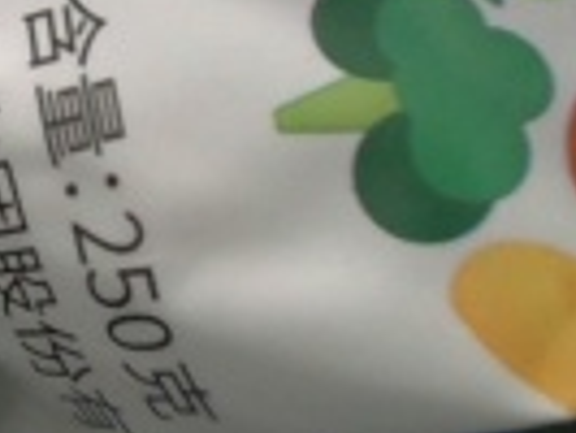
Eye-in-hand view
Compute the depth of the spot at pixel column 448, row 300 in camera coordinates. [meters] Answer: 0.071
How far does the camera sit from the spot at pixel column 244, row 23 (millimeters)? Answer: 69
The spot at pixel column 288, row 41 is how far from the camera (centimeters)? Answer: 6.9
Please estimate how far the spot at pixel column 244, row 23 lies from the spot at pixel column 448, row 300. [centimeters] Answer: 2.4
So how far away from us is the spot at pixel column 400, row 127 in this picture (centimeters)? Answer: 7.0
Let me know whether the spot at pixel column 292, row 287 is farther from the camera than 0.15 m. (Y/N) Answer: N
